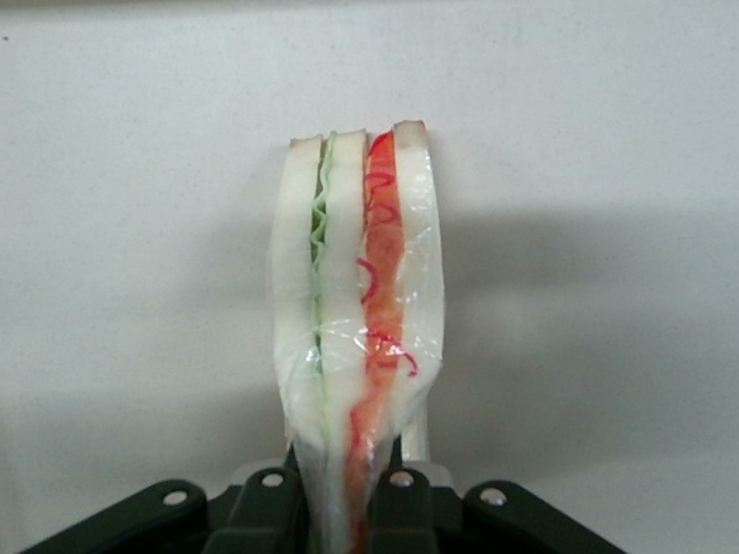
Query: How far would I have to move to get from pixel (495, 82) to the sandwich at (361, 298) in a straight line? [cm] Number only.
Result: 10.1
Query: What is the depth value of pixel (92, 240)? [cm] Number only.
Result: 20.8
Query: Estimate the camera's range to the tray at (646, 199). [cm] Number only.
Result: 20.2
